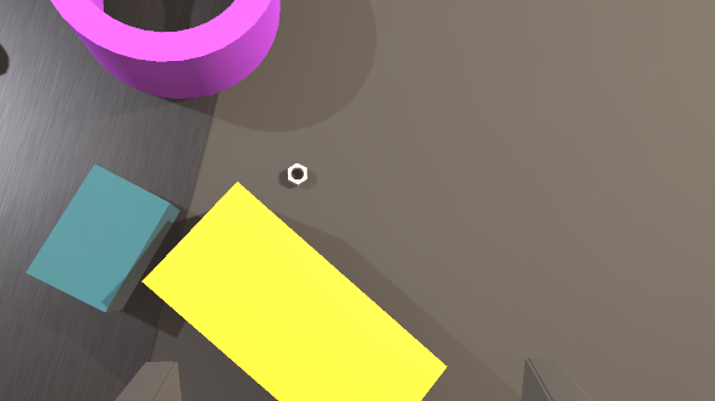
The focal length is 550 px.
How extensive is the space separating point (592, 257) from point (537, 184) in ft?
0.164

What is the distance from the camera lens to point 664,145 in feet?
1.043

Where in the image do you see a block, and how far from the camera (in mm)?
(293, 318), 225 mm

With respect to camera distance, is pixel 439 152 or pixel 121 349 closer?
pixel 121 349

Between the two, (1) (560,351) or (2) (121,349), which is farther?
(1) (560,351)

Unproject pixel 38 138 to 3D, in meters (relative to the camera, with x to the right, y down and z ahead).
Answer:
(-0.154, -0.030, 0.267)

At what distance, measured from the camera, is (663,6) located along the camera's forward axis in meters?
0.332

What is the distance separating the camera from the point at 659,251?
308 millimetres

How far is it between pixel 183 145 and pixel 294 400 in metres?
0.137

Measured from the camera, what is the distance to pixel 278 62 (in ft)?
0.954

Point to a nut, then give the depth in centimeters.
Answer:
(297, 167), 27.9 centimeters

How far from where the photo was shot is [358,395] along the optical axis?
0.224 metres

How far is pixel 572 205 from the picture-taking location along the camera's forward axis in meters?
0.304

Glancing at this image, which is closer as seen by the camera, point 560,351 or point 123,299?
point 123,299

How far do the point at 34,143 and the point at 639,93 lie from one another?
327 mm

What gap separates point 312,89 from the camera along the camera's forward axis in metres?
0.291

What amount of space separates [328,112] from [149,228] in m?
0.108

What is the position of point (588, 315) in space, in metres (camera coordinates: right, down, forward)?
(0.125, 0.062, 0.296)

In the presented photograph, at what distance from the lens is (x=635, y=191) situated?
311 millimetres
